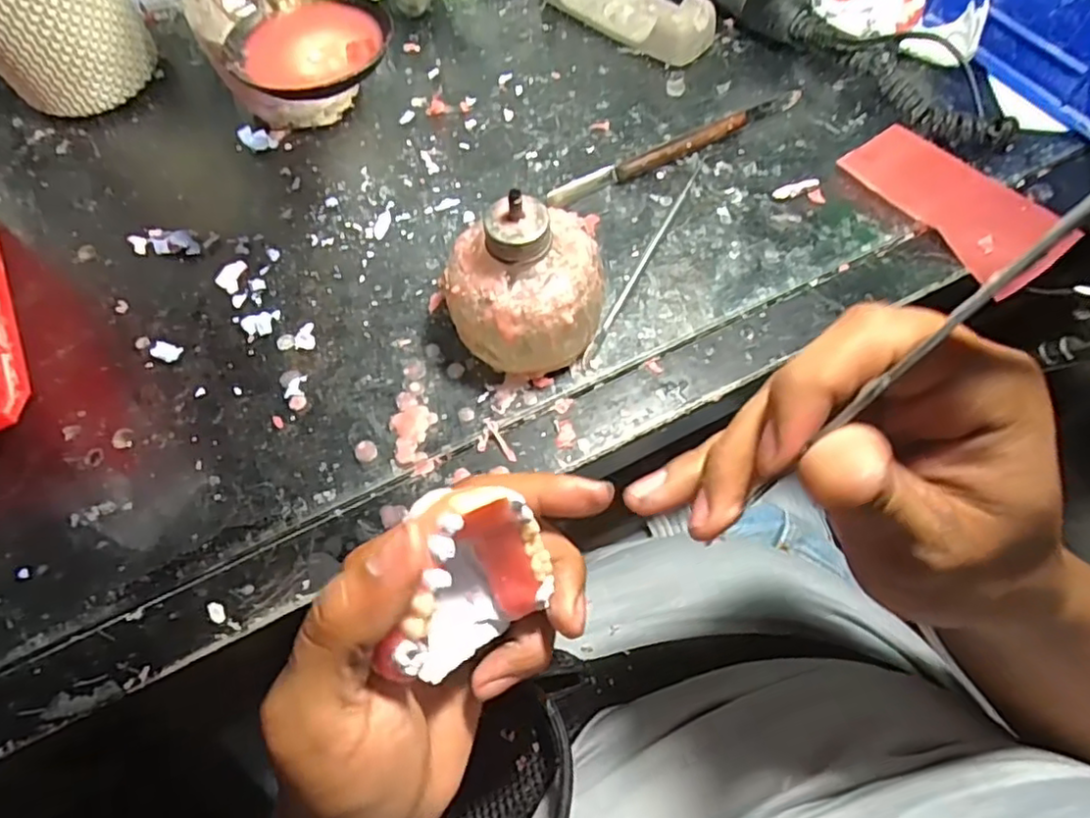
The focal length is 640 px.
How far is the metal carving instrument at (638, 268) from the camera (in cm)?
35.3
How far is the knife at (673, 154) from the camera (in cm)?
38.6
